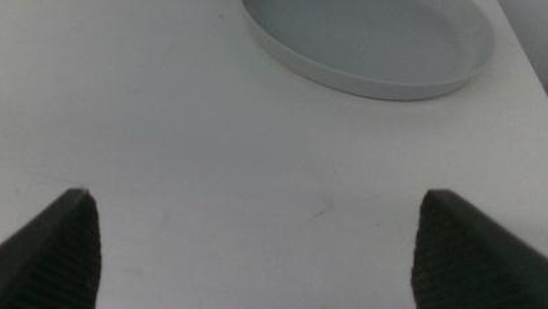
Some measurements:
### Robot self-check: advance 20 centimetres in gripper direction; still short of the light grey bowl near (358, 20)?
Yes.

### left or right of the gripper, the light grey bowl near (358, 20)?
Looks like right.

